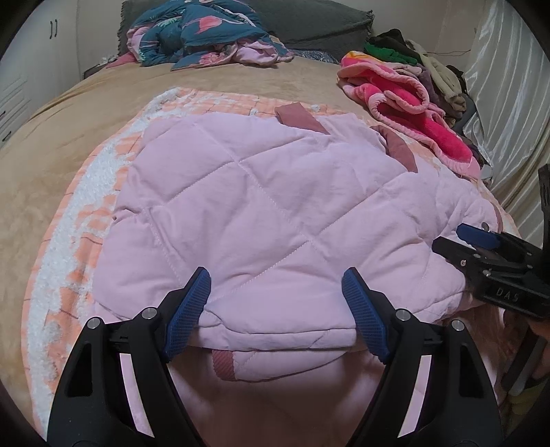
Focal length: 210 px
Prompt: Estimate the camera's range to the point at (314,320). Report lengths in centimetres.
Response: 9.1

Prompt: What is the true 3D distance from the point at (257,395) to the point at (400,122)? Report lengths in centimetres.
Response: 66.9

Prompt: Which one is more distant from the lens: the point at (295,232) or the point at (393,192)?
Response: point at (393,192)

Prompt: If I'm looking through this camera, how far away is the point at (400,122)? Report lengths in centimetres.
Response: 49.0

